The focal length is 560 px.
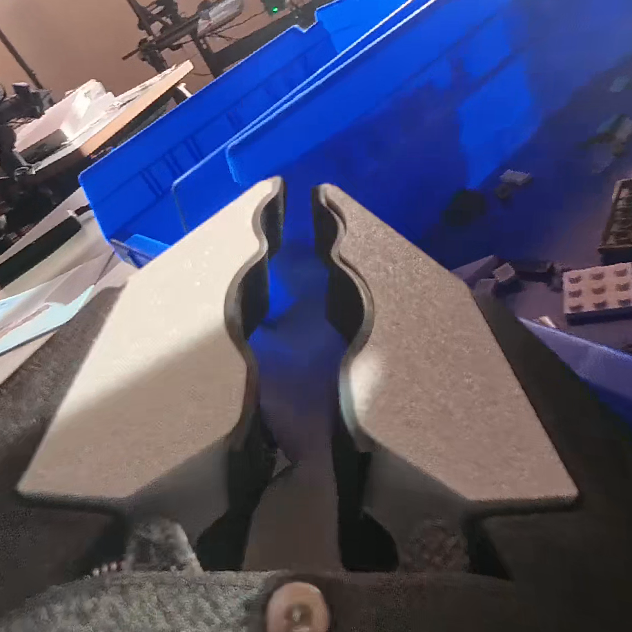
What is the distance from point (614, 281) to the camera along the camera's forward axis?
21.3cm

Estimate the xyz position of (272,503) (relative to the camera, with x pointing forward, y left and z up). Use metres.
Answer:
(0.224, 0.017, -0.069)

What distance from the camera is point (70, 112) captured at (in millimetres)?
1693

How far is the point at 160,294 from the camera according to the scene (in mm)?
94

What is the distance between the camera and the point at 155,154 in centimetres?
44.2

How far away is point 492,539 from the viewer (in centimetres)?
6.6

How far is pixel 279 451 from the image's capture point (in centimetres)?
23.9

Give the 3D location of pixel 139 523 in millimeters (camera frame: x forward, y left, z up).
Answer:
(66, 20, -23)

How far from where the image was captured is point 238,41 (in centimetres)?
324.7

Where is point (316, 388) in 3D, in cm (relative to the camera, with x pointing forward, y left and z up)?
(26.0, 0.1, -3.1)

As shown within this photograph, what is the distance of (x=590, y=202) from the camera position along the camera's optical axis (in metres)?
0.260

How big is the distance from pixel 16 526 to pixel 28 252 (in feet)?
2.392

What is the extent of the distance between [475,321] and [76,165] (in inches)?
64.61

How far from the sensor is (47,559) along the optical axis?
0.061 meters
